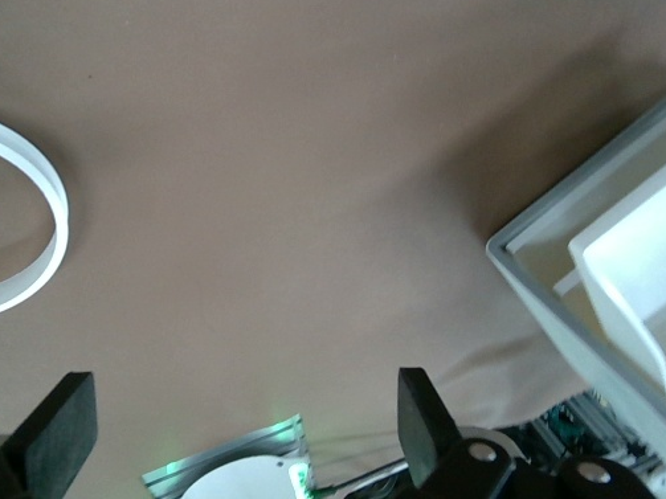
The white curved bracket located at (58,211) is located 0.238 m from the end effector's fingertips.
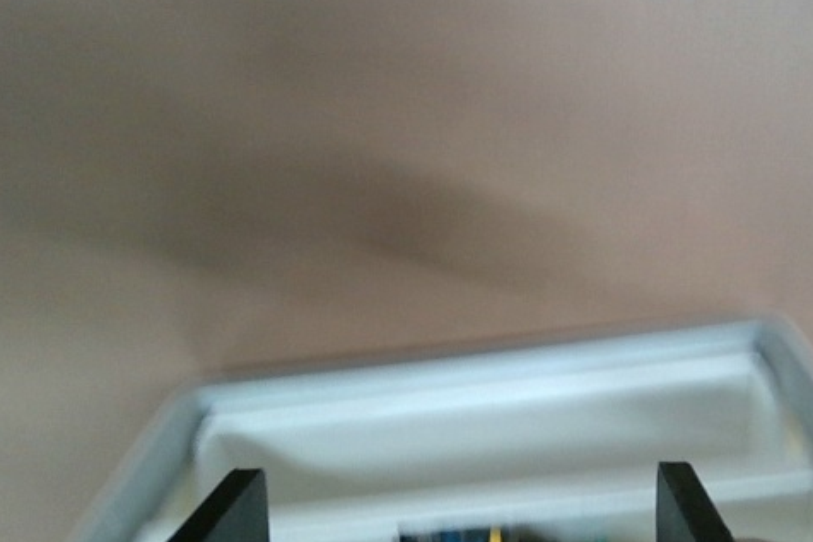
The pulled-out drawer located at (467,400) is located 0.134 m from the end effector's fingertips.
